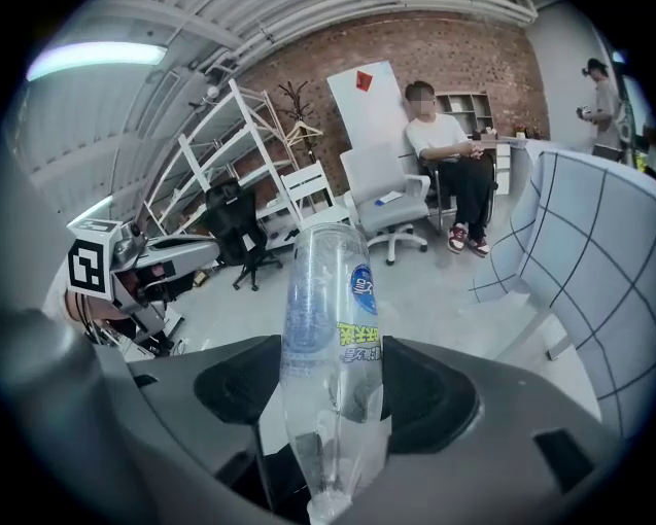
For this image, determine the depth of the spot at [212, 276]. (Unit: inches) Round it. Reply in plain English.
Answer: The distance from the camera to the spot at [212, 276] is 98 inches.
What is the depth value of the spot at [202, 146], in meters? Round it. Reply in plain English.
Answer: The distance between the lens and the spot at [202, 146] is 1.55 meters.
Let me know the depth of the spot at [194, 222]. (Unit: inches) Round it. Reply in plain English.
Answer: The distance from the camera to the spot at [194, 222] is 89 inches.
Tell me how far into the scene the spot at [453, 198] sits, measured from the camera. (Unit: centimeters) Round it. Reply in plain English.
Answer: The spot at [453, 198] lies at roughly 137 centimeters from the camera.
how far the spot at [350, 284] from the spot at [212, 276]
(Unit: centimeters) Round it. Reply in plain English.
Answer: A straight line from the spot at [350, 284] to the spot at [212, 276] would be 321 centimeters long.
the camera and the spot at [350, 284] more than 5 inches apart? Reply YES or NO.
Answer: NO
